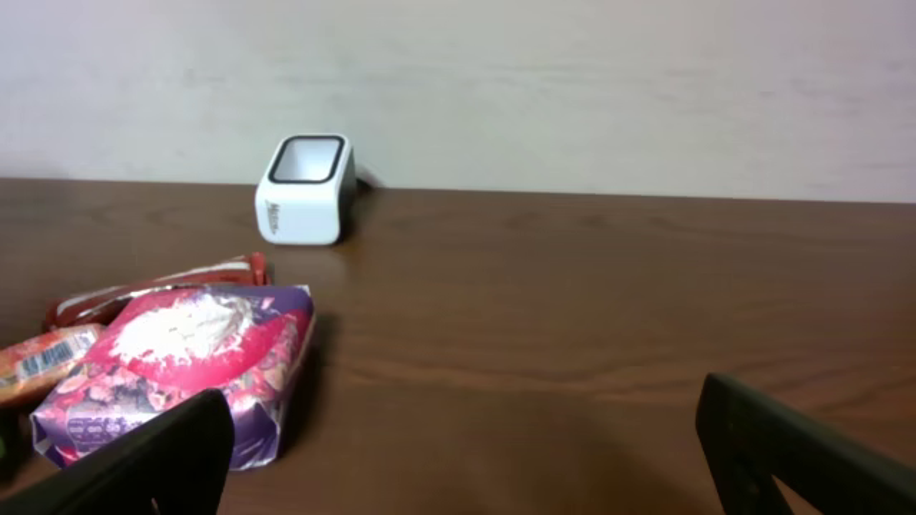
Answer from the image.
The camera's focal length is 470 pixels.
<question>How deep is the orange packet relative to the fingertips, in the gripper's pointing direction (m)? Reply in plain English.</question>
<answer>Looks like 0.16 m.</answer>
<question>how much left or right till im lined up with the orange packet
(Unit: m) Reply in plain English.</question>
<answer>Best guess: 0.26 m left.</answer>
